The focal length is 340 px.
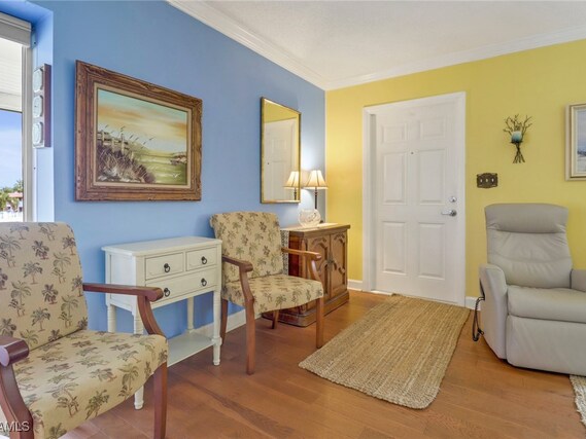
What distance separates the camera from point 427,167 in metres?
3.64

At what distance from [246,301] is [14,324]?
115 cm

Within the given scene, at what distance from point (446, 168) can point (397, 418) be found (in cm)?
264

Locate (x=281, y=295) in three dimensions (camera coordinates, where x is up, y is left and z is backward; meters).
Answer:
(-0.51, 0.08, -2.27)

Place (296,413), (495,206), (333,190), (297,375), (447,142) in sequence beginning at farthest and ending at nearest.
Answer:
1. (333,190)
2. (447,142)
3. (495,206)
4. (297,375)
5. (296,413)

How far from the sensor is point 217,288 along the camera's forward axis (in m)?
2.21

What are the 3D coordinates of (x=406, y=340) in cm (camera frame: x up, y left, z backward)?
(-93, -86, -261)

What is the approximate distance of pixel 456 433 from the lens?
158cm

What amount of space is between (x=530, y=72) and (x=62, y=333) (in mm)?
4013

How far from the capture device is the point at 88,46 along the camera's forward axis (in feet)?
6.17

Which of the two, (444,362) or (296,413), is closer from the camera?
(296,413)

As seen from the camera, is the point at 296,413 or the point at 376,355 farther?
the point at 376,355

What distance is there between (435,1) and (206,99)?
182cm

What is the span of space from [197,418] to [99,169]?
1456 mm

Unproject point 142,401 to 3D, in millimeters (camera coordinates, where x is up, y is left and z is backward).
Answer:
(-954, 787, -1765)

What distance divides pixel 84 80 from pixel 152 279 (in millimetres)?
1150

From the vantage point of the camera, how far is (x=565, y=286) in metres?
2.53

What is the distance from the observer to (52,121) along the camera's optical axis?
1.77m

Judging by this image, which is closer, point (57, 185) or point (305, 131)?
point (57, 185)

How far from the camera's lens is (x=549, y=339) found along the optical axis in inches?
82.1

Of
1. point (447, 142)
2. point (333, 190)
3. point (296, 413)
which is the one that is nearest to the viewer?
point (296, 413)

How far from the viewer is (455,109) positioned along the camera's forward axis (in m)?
3.47

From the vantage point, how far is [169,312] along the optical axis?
7.78ft
